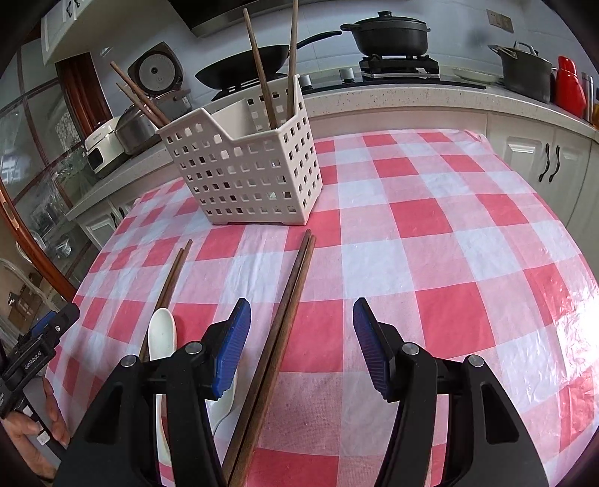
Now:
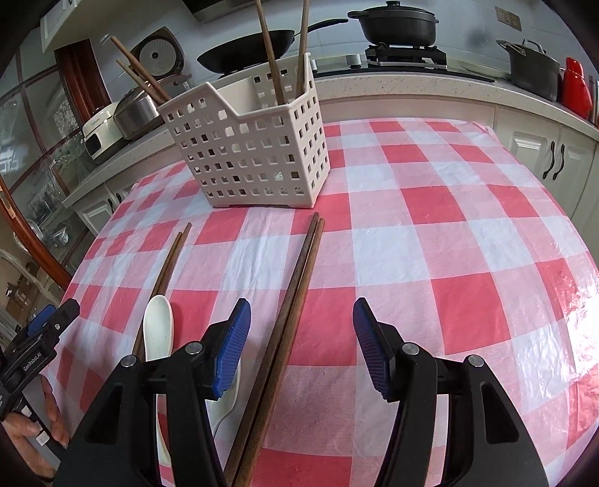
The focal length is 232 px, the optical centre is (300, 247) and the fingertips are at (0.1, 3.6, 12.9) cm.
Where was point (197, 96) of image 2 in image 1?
[193, 121]
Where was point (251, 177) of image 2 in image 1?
[247, 196]
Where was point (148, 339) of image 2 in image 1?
[152, 348]
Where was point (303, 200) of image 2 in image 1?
[296, 218]
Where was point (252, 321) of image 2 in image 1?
[248, 331]
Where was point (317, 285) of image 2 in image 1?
[308, 298]
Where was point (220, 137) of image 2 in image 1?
[216, 160]
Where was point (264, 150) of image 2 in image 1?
[258, 171]
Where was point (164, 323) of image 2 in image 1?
[168, 334]
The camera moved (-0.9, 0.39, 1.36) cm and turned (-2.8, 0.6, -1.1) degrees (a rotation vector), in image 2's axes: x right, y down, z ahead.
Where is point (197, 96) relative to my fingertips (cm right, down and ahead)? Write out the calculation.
In image 1: (193, 121)
Lens distortion: too large to triangulate
Depth: about 15.9 cm
Right of the camera: about -9.3 cm
Down from the camera: about -13.5 cm
Offset = (right, down, depth) - fingertips = (-9.3, -13.5, 15.9) - (0.1, 3.6, 12.9) = (-9.4, -17.1, 3.0) cm
Between the fingers? no
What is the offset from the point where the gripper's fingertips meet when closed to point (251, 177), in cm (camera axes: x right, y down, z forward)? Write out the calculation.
In image 1: (247, 196)
Lens distortion: small
Without the rotation = (247, 196) rotated by (2.8, -0.6, 1.1) degrees = (245, 183)
Shift in x = 245 - 251 = -6 px, too small to triangulate
Depth: about 22.3 cm
Right of the camera: about -5.0 cm
Down from the camera: about -7.2 cm
Offset = (right, down, depth) - fingertips = (-5.0, -7.2, 22.3) - (0.1, 3.6, 12.9) = (-5.1, -10.8, 9.4) cm
Between the fingers? no
